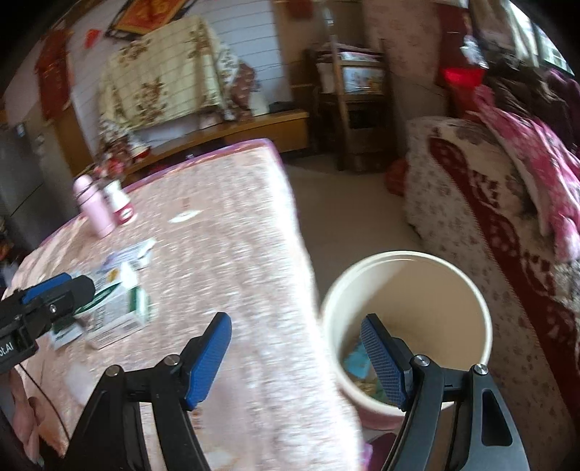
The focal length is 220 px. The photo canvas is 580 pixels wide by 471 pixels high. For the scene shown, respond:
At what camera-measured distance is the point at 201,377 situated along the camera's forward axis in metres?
0.07

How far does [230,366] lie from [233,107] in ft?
5.07

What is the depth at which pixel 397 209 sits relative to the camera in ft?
3.31

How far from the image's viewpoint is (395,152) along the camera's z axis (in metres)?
1.22

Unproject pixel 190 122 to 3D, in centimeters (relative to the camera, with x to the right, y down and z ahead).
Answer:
(-78.2, -100.4, 133.3)

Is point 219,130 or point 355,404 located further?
point 219,130

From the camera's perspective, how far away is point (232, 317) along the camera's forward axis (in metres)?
0.22

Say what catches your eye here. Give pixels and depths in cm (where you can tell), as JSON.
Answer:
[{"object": "cream bucket", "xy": [482, 311]}, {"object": "floral-covered sofa", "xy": [471, 217], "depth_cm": 44.6}, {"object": "blue wrapper", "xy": [357, 362], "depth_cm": 43.4}]

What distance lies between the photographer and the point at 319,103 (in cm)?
131.7

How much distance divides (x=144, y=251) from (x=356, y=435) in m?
0.37

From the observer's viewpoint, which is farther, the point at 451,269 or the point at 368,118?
the point at 368,118

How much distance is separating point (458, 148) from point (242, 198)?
0.57 meters

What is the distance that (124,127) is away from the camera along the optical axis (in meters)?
1.07

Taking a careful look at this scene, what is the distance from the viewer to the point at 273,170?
0.47 metres

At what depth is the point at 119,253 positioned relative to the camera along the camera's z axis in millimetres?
306

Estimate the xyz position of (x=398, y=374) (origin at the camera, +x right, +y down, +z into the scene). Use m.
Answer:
(0.038, 0.043, 0.066)

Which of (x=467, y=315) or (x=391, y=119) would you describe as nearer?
(x=467, y=315)

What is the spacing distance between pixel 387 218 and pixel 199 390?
1053mm
